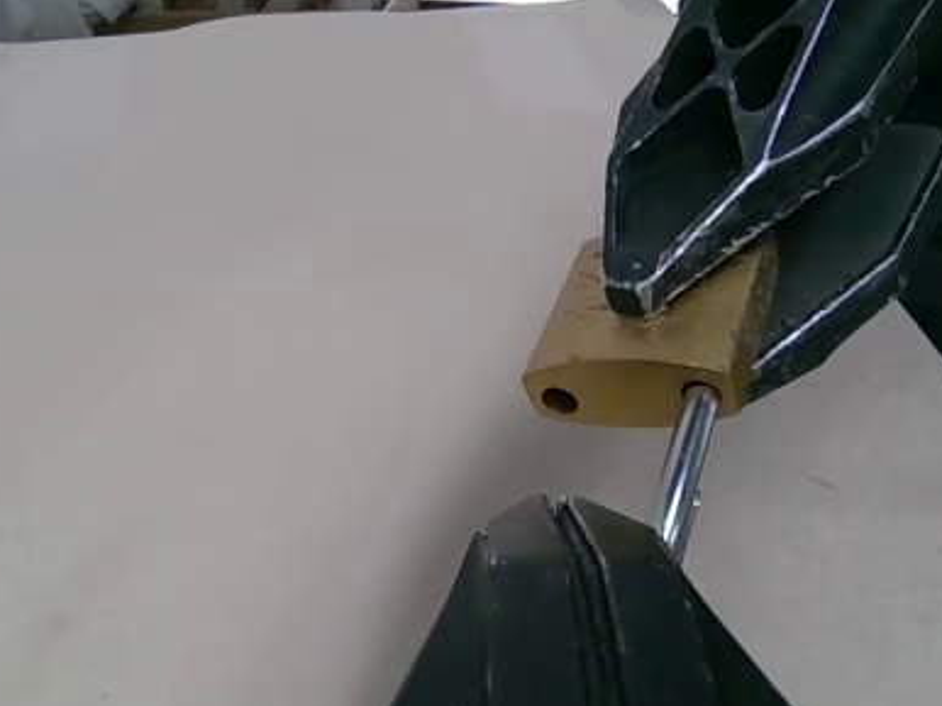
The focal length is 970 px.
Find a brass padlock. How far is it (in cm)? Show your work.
Pixel: (645, 333)
Edge pixels: (540, 334), (755, 334)
Span in pixels = 755 − 540 = 215 px
Real span ≈ 2.2 cm
Depth = focal length × real span ÷ span in pixels = 970 × 2.2 ÷ 215 = 9.9 cm
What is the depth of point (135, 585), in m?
0.265
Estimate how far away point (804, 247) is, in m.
0.108
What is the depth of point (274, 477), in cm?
29.3
